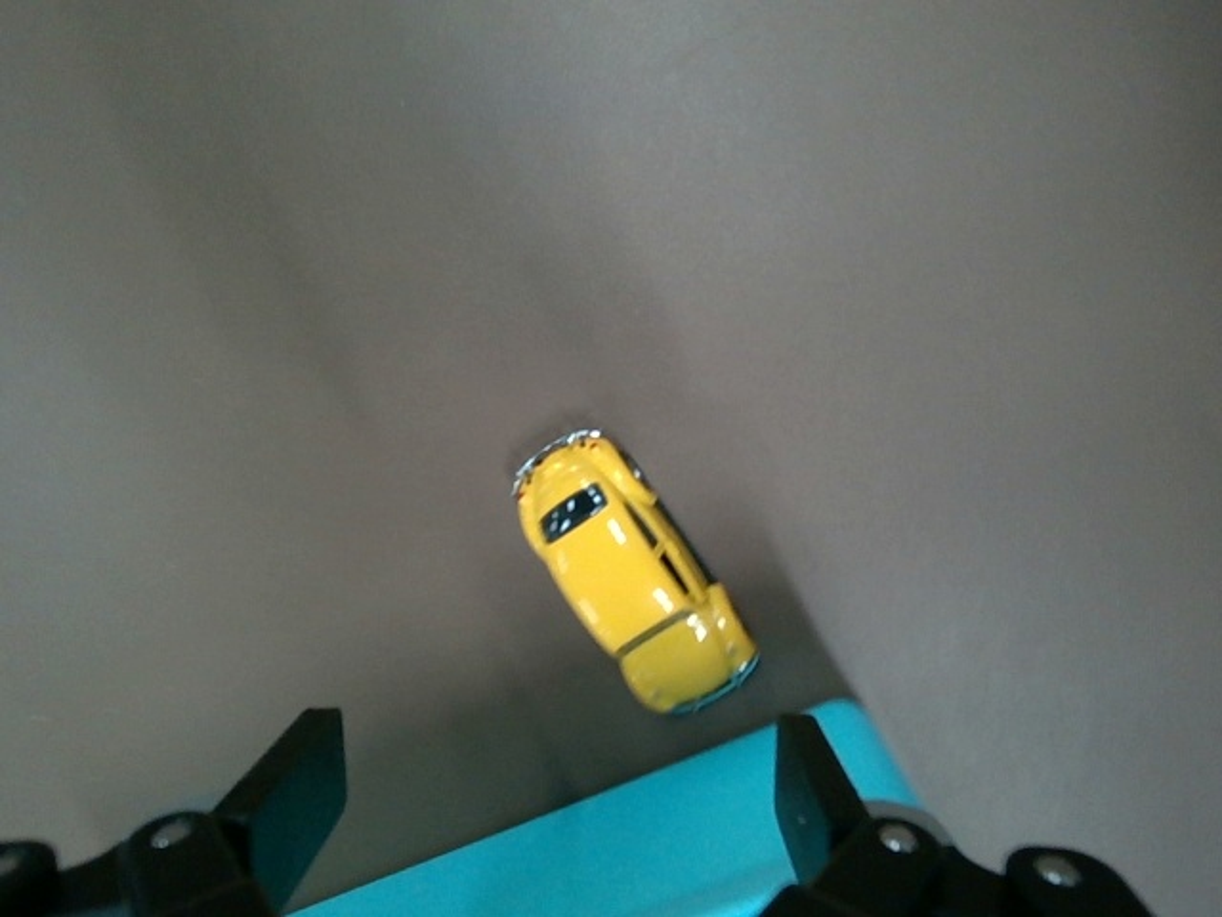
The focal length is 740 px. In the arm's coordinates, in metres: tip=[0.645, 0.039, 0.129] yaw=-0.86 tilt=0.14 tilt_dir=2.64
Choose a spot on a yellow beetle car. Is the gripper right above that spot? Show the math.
Yellow beetle car: at (621, 562)
Spot straight below the gripper: (614, 595)
Offset right in the picture ≈ 0.002 m
Offset up in the picture ≈ 0.011 m
Picture right, in the arm's axes = (cos(yaw), sin(yaw)) = (cos(-0.86), sin(-0.86)) = (0.652, -0.758)
Picture up, in the arm's axes = (-sin(yaw), cos(yaw)) = (0.758, 0.652)
Move = offset right × picture right + offset up × picture up = 0.002 × (0.652, -0.758) + 0.011 × (0.758, 0.652) = (0.010, 0.006) m
Goal = tip + move = (0.645, 0.039) + (0.010, 0.006) = (0.655, 0.045) m
Distance to move = √(0.010² + 0.006²) = 0.012 m
Lined up (within 0.02 m)? 0.012 < 0.02, so yes
